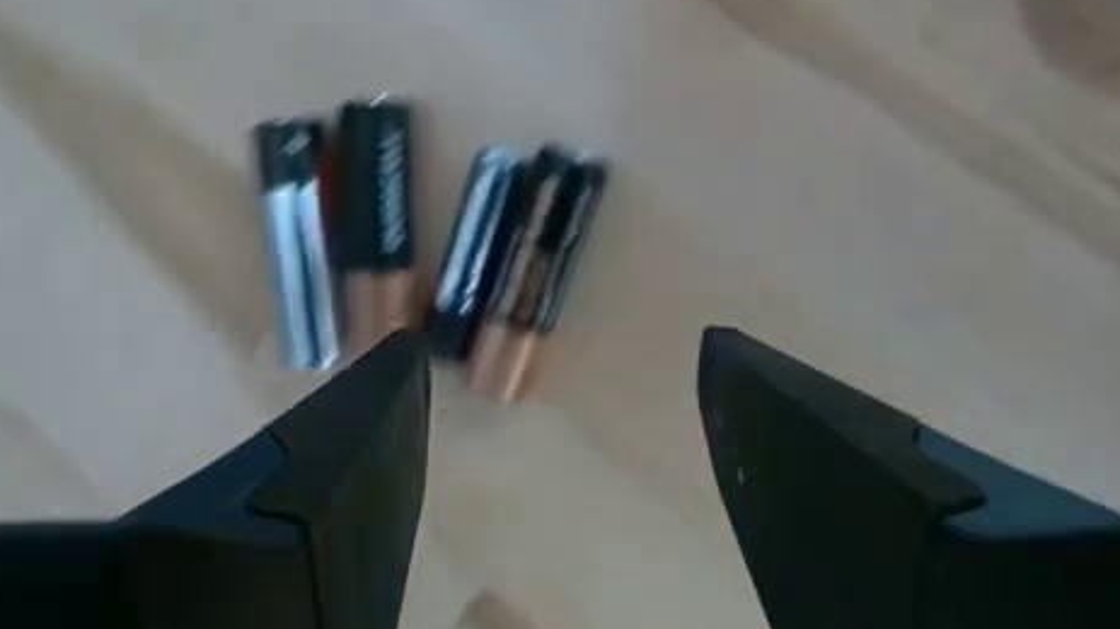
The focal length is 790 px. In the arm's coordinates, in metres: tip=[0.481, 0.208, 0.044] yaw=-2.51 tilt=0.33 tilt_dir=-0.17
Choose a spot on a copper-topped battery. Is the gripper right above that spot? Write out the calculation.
Copper-topped battery: at (564, 185)
Where the gripper would land: (610, 293)
Offset right in the picture ~ -0.009 m
Offset up in the picture ~ 0.021 m
Picture right, in the arm's axes = (cos(yaw), sin(yaw)) = (cos(-2.51), sin(-2.51)) = (-0.807, -0.590)
Picture up, in the arm's axes = (-sin(yaw), cos(yaw)) = (0.590, -0.807)
Move = offset right * picture right + offset up * picture up = -0.009 * (-0.807, -0.590) + 0.021 * (0.590, -0.807) = (0.020, -0.012) m
Goal = tip + move = (0.481, 0.208) + (0.020, -0.012) = (0.501, 0.196) m
Length of the move = sqrt(0.020**2 + (-0.012)**2) = 0.023 m
Lined up (within 0.02 m)? 0.023 >= 0.02, so no
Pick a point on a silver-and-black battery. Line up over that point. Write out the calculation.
Silver-and-black battery: at (289, 139)
Where the gripper would land: (610, 293)
Offset right in the picture ~ -0.063 m
Offset up in the picture ~ 0.030 m
Picture right, in the arm's axes = (cos(yaw), sin(yaw)) = (cos(-2.51), sin(-2.51)) = (-0.807, -0.590)
Picture up, in the arm's axes = (-sin(yaw), cos(yaw)) = (0.590, -0.807)
Move = offset right * picture right + offset up * picture up = -0.063 * (-0.807, -0.590) + 0.030 * (0.590, -0.807) = (0.069, 0.013) m
Goal = tip + move = (0.481, 0.208) + (0.069, 0.013) = (0.550, 0.221) m
Length of the move = sqrt(0.069**2 + 0.013**2) = 0.070 m
Lined up to begin with (within 0.02 m)? 0.070 >= 0.02, so no
